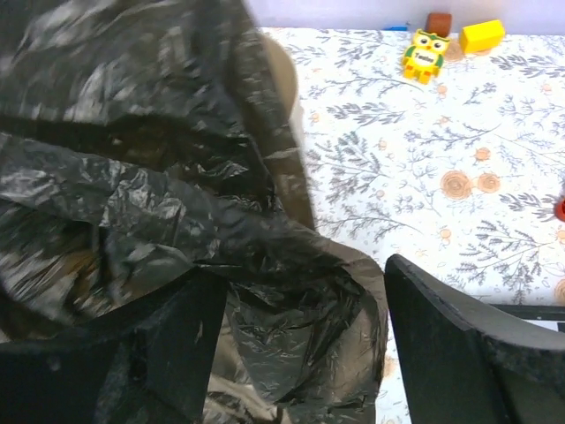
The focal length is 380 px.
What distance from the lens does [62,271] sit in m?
0.183

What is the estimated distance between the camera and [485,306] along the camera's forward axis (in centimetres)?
8.9

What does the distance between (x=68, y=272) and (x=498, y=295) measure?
0.434 metres

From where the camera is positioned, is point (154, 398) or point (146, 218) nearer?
point (154, 398)

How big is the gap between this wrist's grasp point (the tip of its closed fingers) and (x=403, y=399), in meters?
0.349

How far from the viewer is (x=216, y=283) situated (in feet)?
0.435

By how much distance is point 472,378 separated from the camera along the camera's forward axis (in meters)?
0.068

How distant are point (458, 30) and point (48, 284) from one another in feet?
1.901

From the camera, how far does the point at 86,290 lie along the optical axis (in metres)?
0.183

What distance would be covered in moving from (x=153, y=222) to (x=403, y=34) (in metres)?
0.540

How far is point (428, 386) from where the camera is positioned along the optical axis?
0.094 metres

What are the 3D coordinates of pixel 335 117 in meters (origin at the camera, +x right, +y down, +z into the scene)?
(0.074, -0.129, 0.522)

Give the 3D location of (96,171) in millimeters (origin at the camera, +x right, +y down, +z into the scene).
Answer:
(-57, -12, 121)

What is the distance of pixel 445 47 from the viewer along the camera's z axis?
505mm

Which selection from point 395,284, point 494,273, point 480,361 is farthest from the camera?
point 494,273

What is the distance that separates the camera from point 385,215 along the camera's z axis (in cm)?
47.4

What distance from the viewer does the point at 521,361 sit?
0.052 meters

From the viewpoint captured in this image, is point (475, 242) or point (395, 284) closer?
point (395, 284)

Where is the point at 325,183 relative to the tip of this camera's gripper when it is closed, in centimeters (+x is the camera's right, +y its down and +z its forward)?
(4.7, -5.7, 34.9)

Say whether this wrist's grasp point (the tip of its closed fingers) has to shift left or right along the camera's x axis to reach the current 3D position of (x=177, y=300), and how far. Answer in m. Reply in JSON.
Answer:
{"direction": "left", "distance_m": 0.036}

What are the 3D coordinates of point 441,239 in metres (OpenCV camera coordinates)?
(0.195, 0.034, 0.455)

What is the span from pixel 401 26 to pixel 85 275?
0.543m

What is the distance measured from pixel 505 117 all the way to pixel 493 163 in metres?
0.069

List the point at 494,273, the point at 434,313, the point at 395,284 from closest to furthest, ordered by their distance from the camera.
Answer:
the point at 434,313 → the point at 395,284 → the point at 494,273

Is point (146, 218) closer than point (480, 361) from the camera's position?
No

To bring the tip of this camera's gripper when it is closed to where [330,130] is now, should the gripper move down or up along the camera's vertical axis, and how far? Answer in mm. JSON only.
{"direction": "up", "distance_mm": 131}

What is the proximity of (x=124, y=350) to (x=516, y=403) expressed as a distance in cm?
6.6
